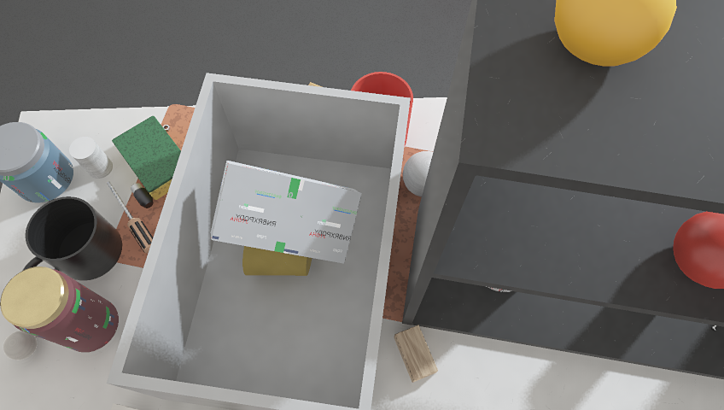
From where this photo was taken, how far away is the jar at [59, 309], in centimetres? Approximately 59.0 cm
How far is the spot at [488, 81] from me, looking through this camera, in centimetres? Approximately 35.3 cm
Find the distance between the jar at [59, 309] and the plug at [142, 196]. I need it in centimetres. Approximately 23.3 cm
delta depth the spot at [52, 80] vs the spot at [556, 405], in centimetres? Approximately 116.9 cm
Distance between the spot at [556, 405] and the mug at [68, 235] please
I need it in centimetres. Approximately 70.1 cm
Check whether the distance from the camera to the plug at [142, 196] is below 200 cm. Yes
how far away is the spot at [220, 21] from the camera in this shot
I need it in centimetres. Approximately 197.5 cm
